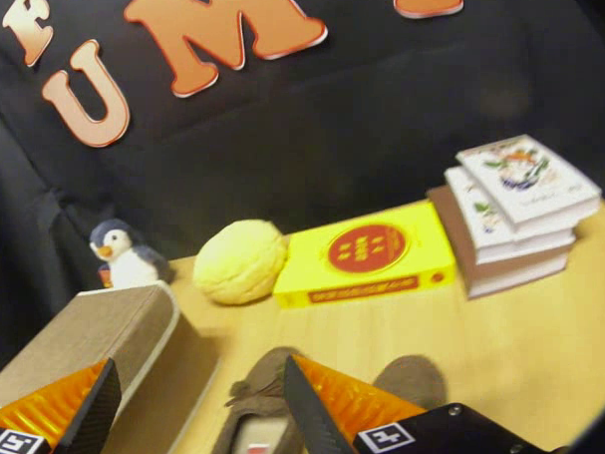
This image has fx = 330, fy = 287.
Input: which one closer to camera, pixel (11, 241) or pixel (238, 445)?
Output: pixel (238, 445)
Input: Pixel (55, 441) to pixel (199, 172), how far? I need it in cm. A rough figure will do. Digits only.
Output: 74
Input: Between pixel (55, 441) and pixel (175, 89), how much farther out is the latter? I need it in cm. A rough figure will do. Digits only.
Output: 56
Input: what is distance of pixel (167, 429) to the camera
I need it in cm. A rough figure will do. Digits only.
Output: 29
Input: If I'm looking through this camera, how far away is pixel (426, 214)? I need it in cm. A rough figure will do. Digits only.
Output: 51
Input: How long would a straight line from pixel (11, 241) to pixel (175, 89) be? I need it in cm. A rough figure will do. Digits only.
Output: 79
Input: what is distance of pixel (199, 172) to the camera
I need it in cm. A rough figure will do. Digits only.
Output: 74
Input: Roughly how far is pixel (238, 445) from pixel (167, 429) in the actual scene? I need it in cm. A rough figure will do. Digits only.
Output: 11
